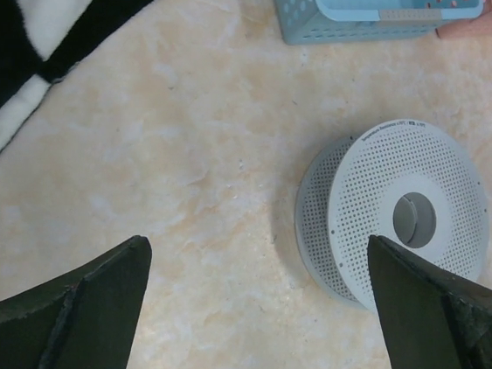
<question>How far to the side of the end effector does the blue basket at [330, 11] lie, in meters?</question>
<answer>right by 0.062 meters</answer>
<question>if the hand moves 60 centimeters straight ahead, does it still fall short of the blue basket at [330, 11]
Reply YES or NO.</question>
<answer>NO</answer>
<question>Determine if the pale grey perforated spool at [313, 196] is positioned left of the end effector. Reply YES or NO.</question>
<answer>NO</answer>
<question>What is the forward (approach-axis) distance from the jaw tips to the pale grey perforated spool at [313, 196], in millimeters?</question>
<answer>173 millimeters</answer>
